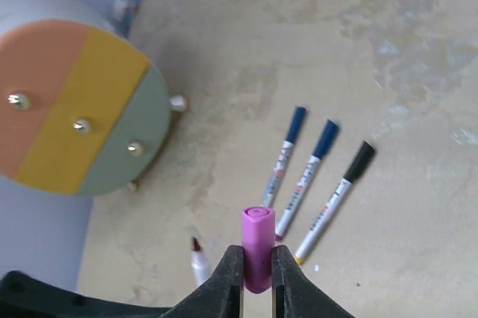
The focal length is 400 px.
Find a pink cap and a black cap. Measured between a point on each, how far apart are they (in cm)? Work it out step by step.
Pink cap: at (256, 216), depth ≈ 13.6 cm
Black cap: at (365, 155), depth ≈ 38.5 cm
Offset in the image plane ≈ 11.6 cm
Depth offset = 38.5 - 13.6 = 24.9 cm
Straight-line distance = √(offset in the image plane² + depth offset²) = √(11.6² + 24.9²) = 27.5 cm
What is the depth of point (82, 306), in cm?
21.5
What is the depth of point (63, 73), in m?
0.456
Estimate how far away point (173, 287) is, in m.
0.534
